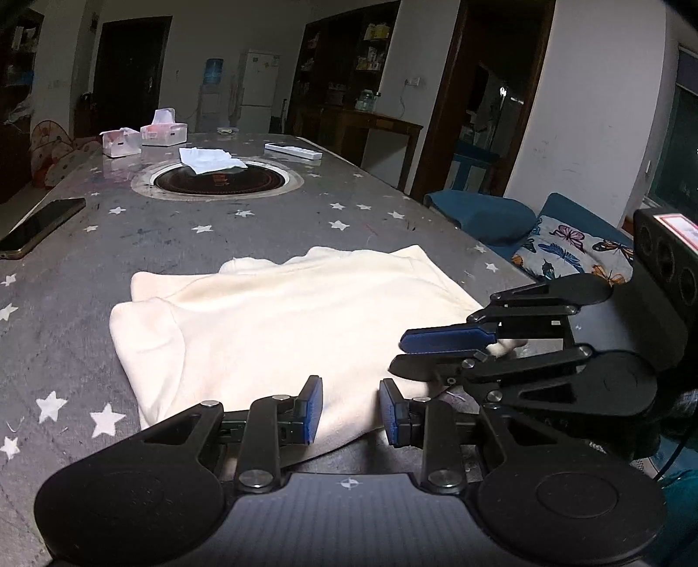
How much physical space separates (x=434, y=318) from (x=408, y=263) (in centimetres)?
7.3

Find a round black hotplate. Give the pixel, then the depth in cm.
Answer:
[218, 178], 50.2 cm

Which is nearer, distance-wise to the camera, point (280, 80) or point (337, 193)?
point (337, 193)

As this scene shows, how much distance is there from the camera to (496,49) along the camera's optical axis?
2.102 m

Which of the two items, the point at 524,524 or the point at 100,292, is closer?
the point at 524,524

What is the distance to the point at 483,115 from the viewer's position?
308.4cm

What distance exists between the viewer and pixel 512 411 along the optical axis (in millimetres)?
90

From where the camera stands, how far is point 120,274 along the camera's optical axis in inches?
9.14

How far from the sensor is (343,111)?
6.439 feet

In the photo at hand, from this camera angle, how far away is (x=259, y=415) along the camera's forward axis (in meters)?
0.091

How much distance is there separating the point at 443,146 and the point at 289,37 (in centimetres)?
328.8

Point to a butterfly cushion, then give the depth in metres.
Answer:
[571, 253], 1.251 metres

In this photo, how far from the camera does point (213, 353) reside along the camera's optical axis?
0.525 ft

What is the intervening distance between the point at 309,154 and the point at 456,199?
0.818m

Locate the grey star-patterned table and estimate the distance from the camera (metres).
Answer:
(174, 236), 0.302 metres

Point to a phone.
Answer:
(42, 227)

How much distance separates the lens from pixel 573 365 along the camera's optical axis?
0.129 metres

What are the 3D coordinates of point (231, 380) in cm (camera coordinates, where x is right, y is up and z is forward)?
(-5.9, -3.6, 15.0)

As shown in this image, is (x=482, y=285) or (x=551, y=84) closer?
(x=482, y=285)

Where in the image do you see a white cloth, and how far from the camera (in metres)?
(209, 158), 0.579 metres

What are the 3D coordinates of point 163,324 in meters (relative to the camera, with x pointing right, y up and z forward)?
(-0.109, -0.010, 0.167)

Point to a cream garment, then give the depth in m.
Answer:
[283, 322], 0.196 m

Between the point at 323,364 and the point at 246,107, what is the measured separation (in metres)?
4.620
